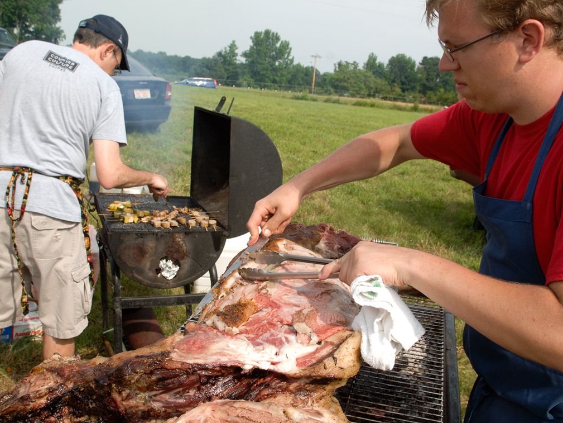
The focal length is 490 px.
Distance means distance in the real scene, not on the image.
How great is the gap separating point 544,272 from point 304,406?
0.88 metres

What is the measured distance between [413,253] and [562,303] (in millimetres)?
417

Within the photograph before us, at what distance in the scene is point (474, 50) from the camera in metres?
1.41

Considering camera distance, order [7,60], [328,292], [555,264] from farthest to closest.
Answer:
[7,60]
[328,292]
[555,264]

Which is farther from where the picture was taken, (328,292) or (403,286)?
(328,292)

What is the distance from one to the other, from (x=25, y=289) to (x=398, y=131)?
2.48m

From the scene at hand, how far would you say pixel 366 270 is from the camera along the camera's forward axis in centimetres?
154

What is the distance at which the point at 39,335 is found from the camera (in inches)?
159

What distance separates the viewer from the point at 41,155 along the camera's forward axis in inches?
116

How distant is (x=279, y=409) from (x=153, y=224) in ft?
7.00

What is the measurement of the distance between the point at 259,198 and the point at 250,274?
130 cm

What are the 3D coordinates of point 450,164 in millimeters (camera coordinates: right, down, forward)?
(789, -222, 2286)

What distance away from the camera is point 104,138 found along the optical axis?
3.15 metres

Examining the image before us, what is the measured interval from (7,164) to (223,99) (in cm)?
142

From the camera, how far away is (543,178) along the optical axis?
143 centimetres

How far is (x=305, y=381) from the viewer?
1.69 meters

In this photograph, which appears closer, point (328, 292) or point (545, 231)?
point (545, 231)

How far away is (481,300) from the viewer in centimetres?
127

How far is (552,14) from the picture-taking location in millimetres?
1298

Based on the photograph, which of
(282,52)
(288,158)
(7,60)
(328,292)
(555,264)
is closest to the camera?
(555,264)

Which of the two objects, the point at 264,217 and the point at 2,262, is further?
the point at 2,262

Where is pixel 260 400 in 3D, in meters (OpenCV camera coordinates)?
(-0.07, 0.65, 1.69)

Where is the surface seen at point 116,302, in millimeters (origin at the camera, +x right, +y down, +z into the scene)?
(-1098, 600, 3229)
